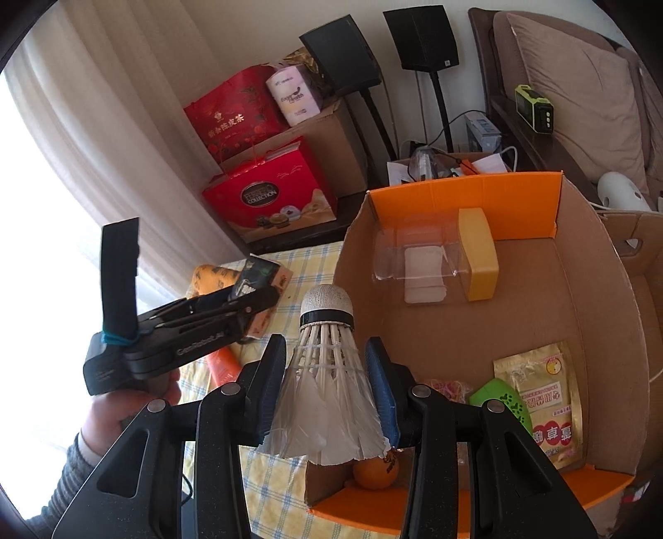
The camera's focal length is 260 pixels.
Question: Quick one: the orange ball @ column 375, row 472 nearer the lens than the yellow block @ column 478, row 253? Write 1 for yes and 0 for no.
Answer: 1

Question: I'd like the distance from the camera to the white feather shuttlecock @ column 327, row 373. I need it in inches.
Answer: Approx. 3.7 inches

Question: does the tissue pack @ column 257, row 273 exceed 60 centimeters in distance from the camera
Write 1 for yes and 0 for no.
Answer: 0

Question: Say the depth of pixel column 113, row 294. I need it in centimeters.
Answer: Approx. 11.5 centimeters

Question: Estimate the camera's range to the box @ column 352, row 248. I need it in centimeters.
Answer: Approx. 24.7 centimeters

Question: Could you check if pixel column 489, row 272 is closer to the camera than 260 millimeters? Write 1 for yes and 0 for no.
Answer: 1

